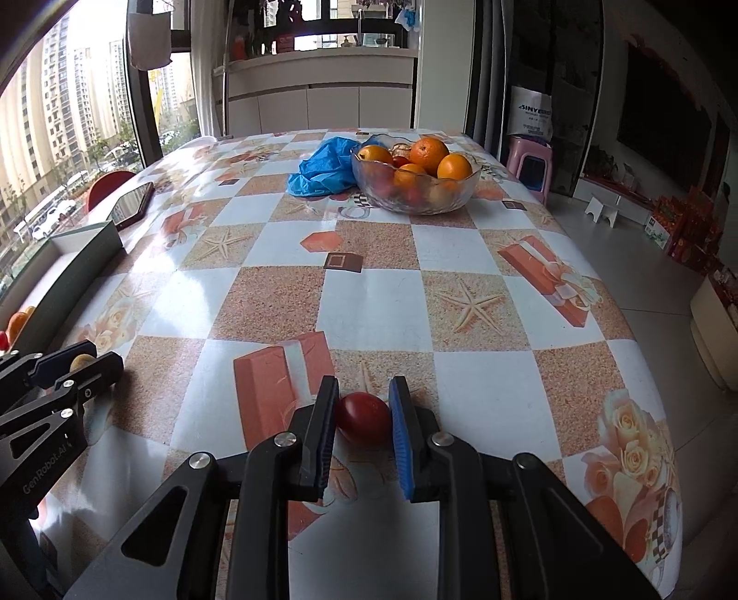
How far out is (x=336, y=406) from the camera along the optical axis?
109mm

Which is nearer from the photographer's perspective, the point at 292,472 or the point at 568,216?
the point at 292,472

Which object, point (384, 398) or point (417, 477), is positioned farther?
point (384, 398)

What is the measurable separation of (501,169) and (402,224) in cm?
25.1

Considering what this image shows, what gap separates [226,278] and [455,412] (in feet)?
0.554

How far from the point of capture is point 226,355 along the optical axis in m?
0.140

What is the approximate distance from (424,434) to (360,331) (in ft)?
0.265

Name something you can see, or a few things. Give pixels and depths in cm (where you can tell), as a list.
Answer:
- small red tomato (363, 418): 10.5 cm
- glass bowl (415, 194)
- crumpled blue plastic bag (323, 169): 26.4 cm

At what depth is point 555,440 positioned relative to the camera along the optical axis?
0.106 m

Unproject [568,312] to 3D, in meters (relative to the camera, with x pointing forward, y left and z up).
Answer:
(0.159, -0.144, 0.002)

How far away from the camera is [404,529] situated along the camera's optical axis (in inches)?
3.42

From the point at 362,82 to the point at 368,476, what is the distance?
5.420 feet

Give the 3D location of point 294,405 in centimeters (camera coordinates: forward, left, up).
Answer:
(12.4, 3.1, -4.2)

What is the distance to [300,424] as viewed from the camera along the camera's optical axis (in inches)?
3.56

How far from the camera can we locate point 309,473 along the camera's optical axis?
0.217 ft

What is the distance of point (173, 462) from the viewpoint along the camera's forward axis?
0.097 meters

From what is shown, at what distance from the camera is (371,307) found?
0.544ft

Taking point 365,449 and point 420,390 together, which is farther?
point 420,390
